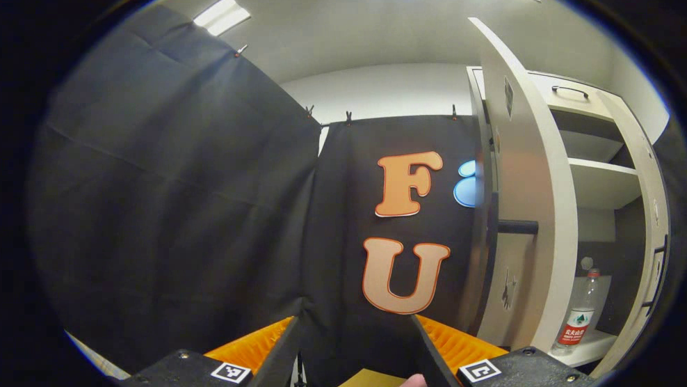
Is it the surface at <339, 69> or the surface at <427, 142> that's farther from the camera?
[A] the surface at <339, 69> [B] the surface at <427, 142>
A
Estimate the camera's range to the surface at <254, 299>.
[A] 60 cm [B] 101 cm [C] 172 cm [D] 35 cm
A
Work out how far the surface at <341, 264> is from the camera's viewpoint.
[A] 84 cm [B] 39 cm
A
